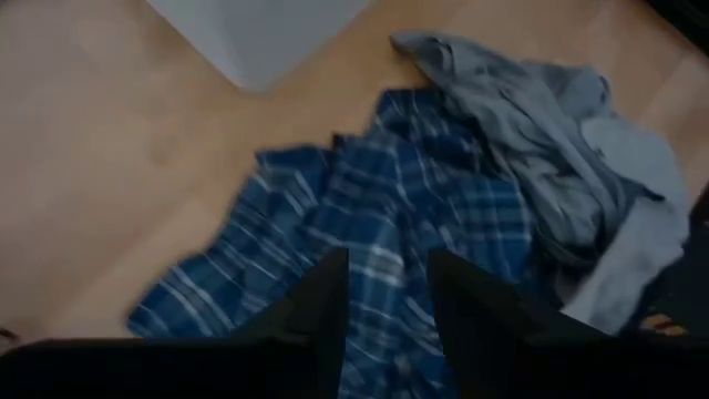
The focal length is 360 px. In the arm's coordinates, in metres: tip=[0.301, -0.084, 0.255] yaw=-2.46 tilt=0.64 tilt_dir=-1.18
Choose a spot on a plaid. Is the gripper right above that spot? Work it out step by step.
Plaid: at (377, 222)
Going straight down, the gripper lands at: (313, 287)
Offset right in the image: about 0.040 m
Offset up in the image: about 0.048 m
Image right, in the arm's axes = (cos(yaw), sin(yaw)) = (cos(-2.46), sin(-2.46)) = (-0.777, -0.630)
Image up, in the arm's axes = (-sin(yaw), cos(yaw)) = (0.630, -0.777)
Move = offset right * image right + offset up * image up = 0.040 * (-0.777, -0.630) + 0.048 * (0.630, -0.777) = (-0.001, -0.062) m
Goal = tip + move = (0.301, -0.084) + (-0.001, -0.062) = (0.300, -0.146) m
Length of the move = sqrt((-0.001)^2 + (-0.062)^2) = 0.062 m
Lined up (within 0.02 m)? 0.062 >= 0.02, so no
